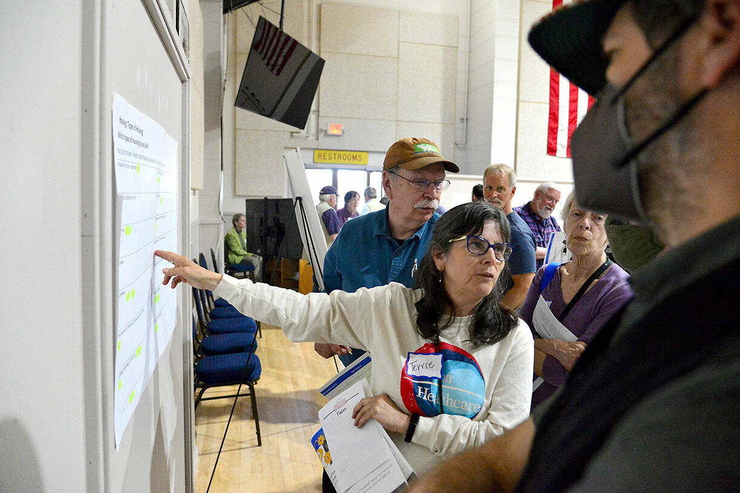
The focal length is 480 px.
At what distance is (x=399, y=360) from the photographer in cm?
143

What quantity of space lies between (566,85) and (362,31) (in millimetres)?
3743

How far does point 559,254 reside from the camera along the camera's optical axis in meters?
3.23

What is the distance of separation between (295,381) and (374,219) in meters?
2.70

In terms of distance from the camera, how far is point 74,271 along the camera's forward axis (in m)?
0.67

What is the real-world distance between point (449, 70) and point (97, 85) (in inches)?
364

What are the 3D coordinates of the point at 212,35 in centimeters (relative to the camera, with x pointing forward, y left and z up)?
(628, 209, 280)

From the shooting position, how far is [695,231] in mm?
479

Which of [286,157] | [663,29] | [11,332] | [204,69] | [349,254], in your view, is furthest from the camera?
[204,69]

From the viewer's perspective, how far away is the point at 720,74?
444 mm

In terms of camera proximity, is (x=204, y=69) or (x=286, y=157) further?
(x=204, y=69)

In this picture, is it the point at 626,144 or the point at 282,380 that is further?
the point at 282,380

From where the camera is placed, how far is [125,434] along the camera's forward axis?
0.92 m

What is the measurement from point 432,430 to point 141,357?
77cm

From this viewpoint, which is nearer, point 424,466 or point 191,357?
point 424,466

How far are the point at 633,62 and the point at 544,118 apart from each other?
28.4ft

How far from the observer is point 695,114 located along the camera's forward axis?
1.52 feet

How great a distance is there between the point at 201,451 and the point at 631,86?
127 inches

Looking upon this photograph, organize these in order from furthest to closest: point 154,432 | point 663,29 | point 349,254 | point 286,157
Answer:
point 286,157
point 349,254
point 154,432
point 663,29

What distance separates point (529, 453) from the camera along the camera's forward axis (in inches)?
21.3

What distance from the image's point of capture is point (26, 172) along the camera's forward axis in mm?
614

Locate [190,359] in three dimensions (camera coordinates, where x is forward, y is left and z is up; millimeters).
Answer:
(2107, 795, -499)

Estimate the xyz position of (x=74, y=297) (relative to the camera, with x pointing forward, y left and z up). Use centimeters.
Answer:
(67, 42, -7)
